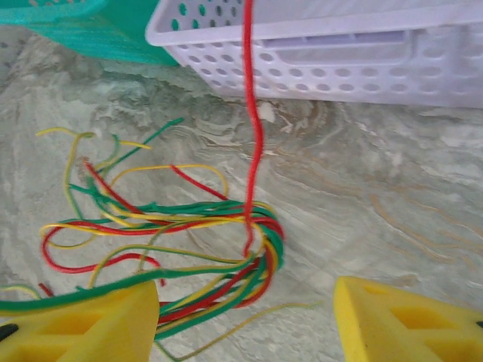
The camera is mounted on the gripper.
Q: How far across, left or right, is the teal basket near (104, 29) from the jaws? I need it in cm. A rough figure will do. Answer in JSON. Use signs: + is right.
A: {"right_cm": -11}
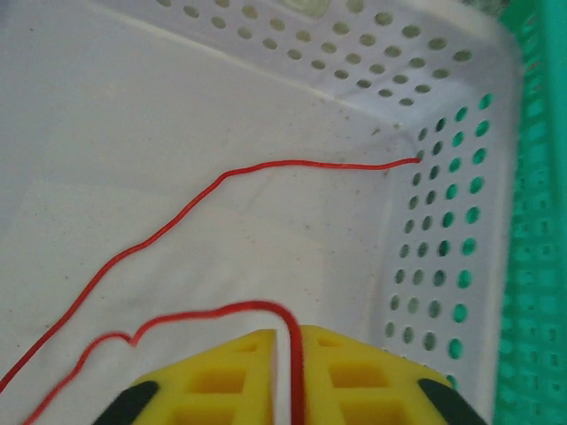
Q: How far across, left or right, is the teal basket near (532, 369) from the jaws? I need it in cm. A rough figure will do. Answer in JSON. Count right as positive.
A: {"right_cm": 9}
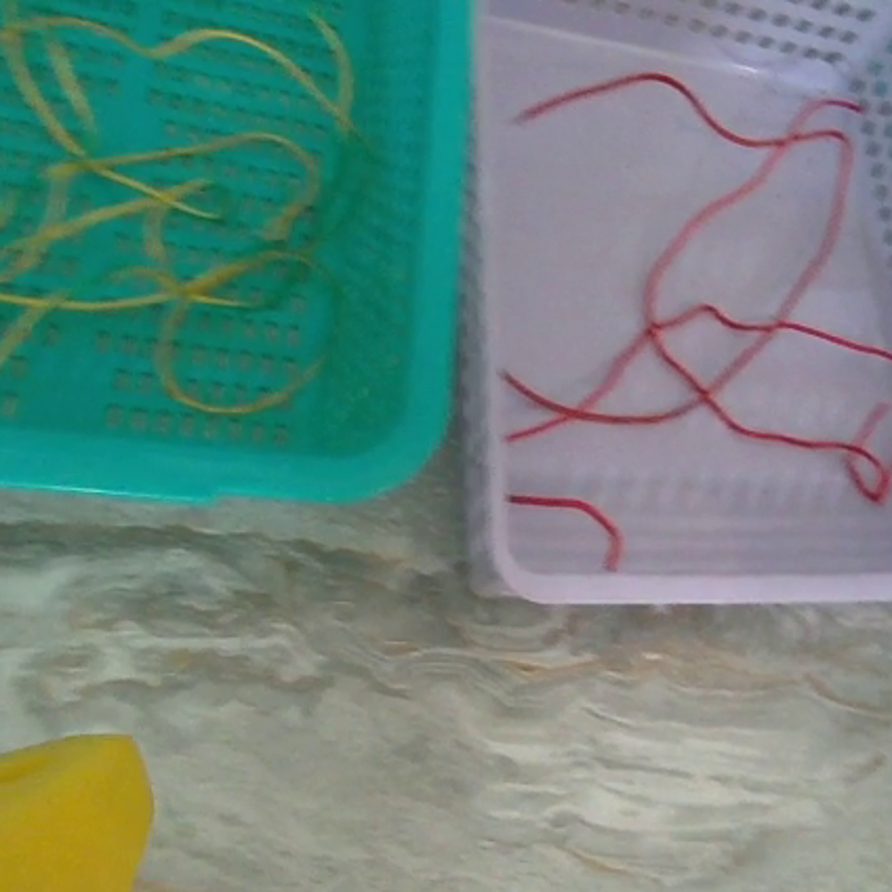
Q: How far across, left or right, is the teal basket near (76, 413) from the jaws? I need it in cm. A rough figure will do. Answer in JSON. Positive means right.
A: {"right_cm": -18}
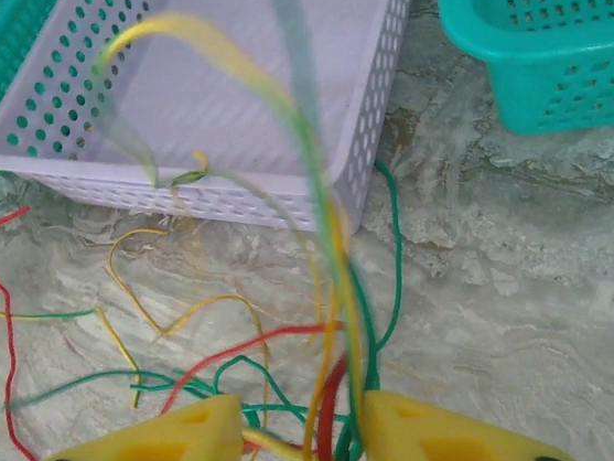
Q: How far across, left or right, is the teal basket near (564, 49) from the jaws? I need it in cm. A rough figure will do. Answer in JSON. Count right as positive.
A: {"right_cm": 10}
